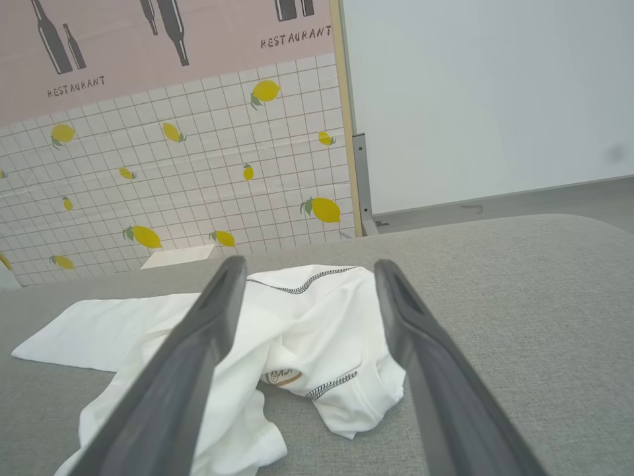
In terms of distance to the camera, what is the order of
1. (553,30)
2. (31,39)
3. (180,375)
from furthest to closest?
1. (553,30)
2. (31,39)
3. (180,375)

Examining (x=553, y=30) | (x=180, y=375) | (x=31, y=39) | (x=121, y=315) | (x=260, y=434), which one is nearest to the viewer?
(x=180, y=375)

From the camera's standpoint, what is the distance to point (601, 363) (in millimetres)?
255

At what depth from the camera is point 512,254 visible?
15.83 inches

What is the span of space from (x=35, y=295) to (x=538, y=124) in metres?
1.383

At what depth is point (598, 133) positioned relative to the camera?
3.557 feet

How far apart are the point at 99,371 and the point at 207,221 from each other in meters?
0.730

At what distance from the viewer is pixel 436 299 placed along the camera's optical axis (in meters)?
0.344

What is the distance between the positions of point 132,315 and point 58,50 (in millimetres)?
825

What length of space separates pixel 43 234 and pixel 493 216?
158.7 centimetres

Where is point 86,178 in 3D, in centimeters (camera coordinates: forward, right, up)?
(94.1, -69.8, 17.9)

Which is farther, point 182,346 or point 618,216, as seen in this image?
point 618,216

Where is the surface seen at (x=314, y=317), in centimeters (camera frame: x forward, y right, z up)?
(27.5, -0.2, -6.6)

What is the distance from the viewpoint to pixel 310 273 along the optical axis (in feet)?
1.168

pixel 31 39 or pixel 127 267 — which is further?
pixel 127 267

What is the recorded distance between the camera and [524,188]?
1.174 m

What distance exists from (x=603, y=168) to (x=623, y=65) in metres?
0.329

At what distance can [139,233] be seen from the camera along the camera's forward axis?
103.3 cm

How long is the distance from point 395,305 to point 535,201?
1364mm

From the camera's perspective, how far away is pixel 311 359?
24.9 centimetres

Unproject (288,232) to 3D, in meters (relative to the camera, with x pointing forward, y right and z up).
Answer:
(1.034, -0.089, 0.018)

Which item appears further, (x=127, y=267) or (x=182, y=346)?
(x=127, y=267)

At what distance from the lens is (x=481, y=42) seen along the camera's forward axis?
3.144 ft
